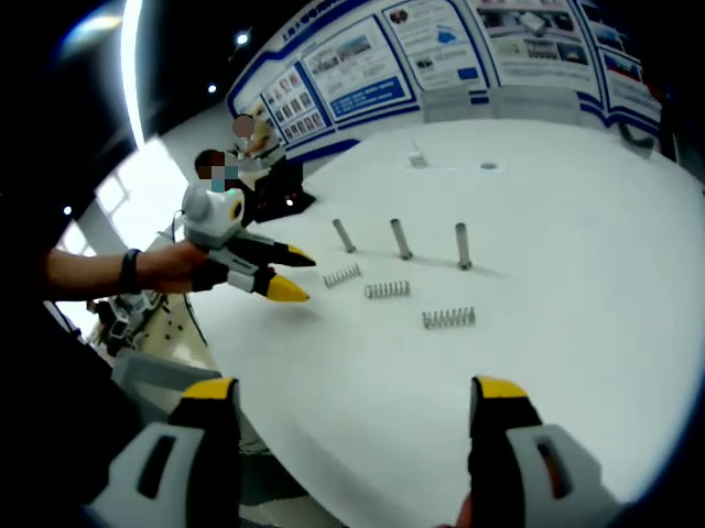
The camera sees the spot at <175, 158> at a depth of 283.2 centimeters.
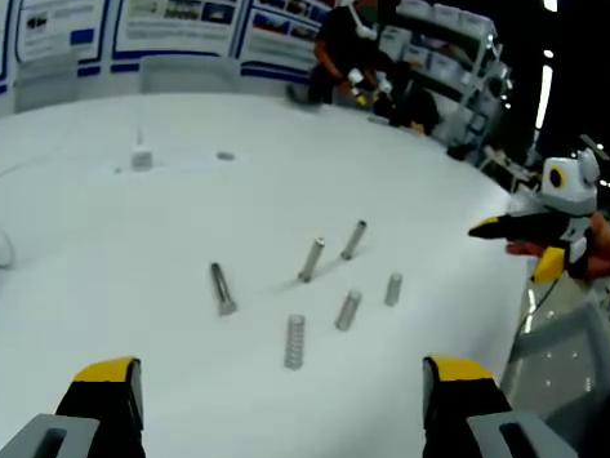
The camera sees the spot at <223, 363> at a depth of 20.2 centimeters.
